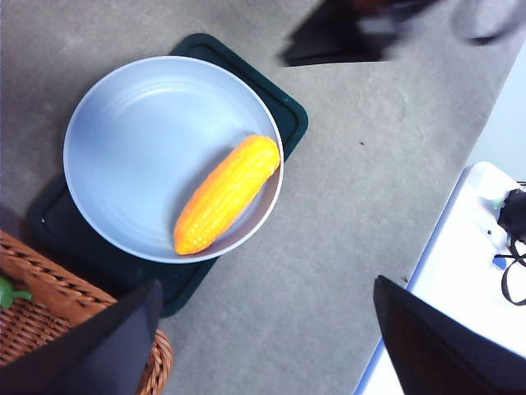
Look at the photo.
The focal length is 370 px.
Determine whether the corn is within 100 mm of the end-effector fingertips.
No
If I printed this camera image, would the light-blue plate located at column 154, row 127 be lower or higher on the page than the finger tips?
Higher
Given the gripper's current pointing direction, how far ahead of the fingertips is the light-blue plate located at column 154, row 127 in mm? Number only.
280
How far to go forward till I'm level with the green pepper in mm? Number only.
142
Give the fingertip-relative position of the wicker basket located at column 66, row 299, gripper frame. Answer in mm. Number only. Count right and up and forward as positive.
(-160, -107, 143)
